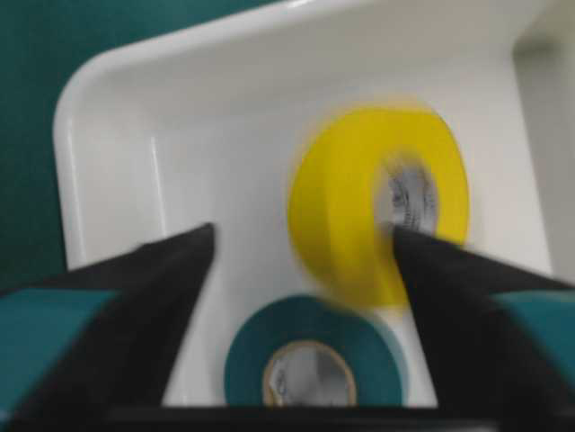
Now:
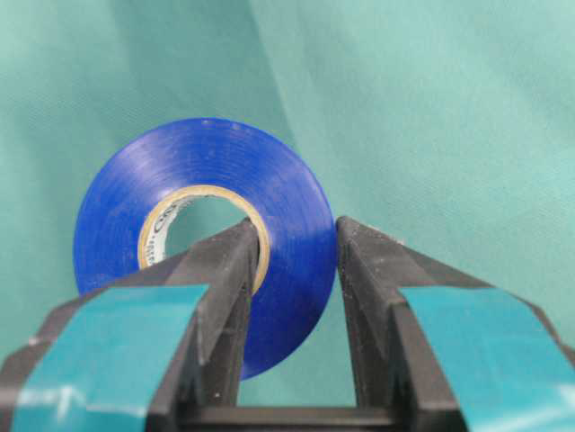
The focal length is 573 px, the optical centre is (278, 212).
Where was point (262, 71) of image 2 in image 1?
out of view
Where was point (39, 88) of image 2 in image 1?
out of view
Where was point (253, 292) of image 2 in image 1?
moved
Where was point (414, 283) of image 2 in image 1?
on the gripper
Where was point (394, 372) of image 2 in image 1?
on the gripper
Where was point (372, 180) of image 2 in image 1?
out of view
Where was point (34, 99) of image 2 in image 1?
out of view
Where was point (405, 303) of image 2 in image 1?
on the gripper
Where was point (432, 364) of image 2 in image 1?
on the gripper
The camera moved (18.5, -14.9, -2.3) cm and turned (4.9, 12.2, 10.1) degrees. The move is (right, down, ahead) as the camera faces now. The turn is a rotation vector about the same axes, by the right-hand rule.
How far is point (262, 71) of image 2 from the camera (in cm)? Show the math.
Match in image 1: out of view, so can't triangulate
Estimated depth ≈ 25.2 cm
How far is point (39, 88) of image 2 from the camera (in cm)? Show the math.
Match in image 1: out of view, so can't triangulate
Estimated depth ≈ 26.4 cm
